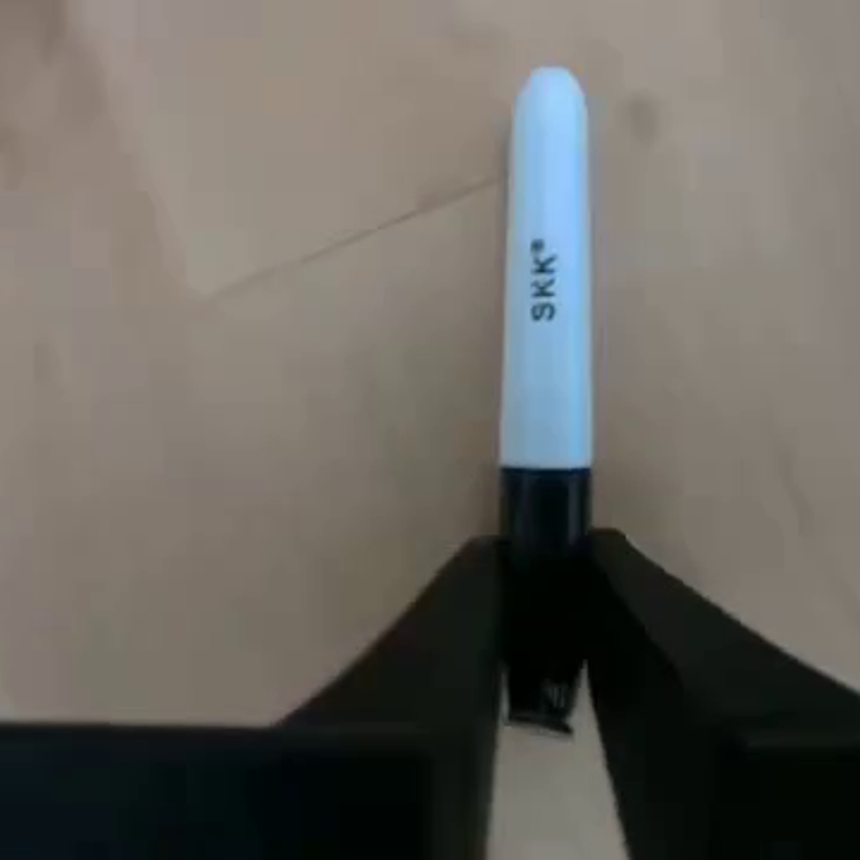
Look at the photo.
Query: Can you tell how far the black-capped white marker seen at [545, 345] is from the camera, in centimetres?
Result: ~8.4 cm
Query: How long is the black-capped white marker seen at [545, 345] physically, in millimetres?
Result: ~71 mm
